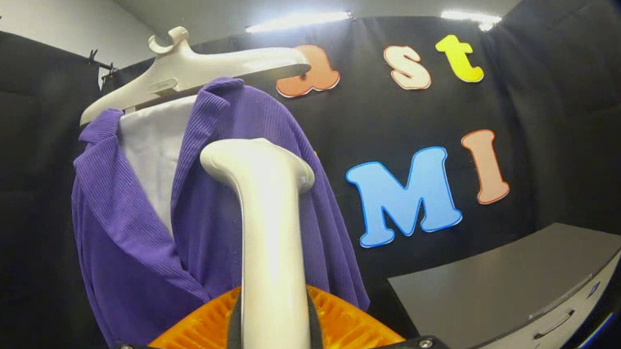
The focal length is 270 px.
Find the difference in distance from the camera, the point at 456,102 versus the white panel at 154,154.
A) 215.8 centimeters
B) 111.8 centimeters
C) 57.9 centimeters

C)

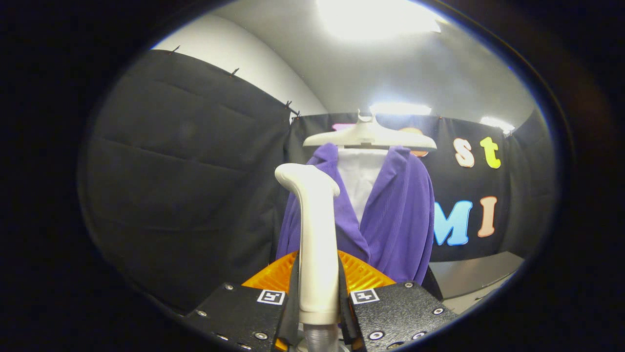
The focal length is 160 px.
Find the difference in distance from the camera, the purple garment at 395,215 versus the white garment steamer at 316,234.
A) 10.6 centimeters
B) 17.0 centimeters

B)

